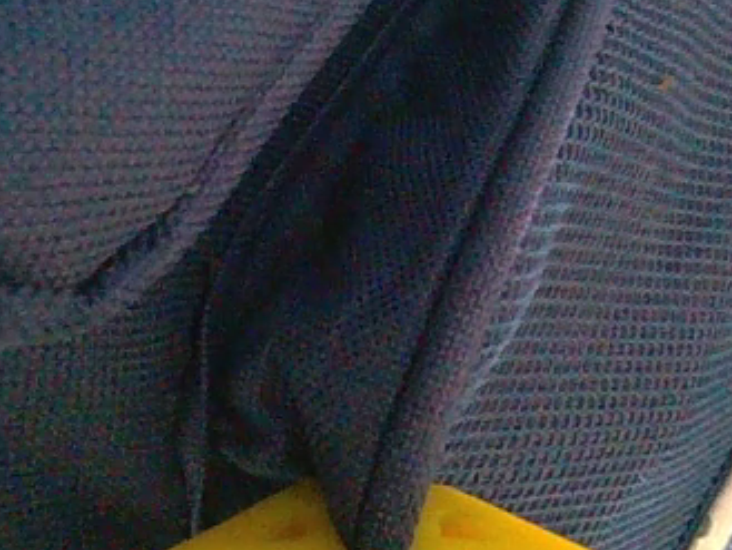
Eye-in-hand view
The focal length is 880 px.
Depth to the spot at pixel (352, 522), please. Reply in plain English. Looks like 79 millimeters.
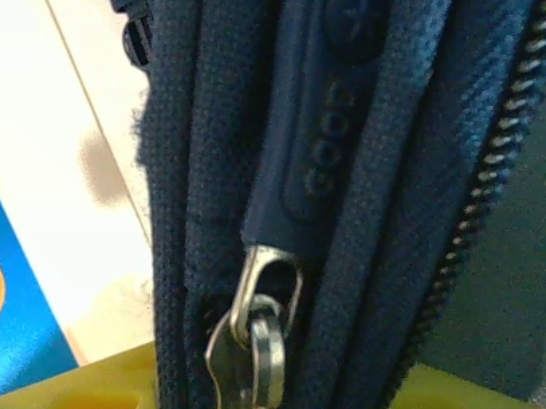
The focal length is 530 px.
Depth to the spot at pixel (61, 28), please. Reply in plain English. Looks like 569 millimeters.
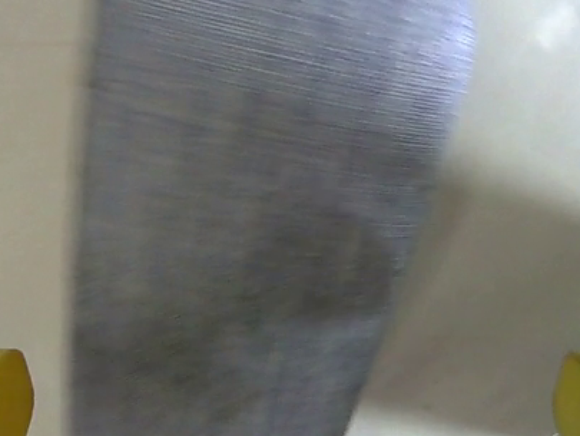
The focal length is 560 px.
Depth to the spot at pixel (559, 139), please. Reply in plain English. Looks like 121 millimeters.
